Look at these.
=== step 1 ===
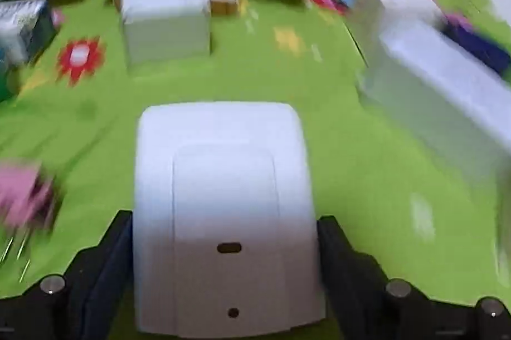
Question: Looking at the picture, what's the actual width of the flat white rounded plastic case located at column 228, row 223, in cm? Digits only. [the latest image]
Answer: 5.7

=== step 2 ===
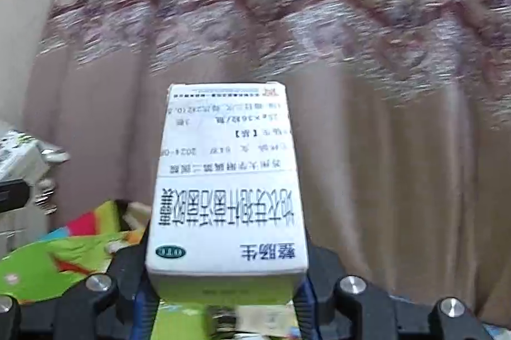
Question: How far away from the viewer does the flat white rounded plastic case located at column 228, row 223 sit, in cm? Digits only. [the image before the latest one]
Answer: 10.2

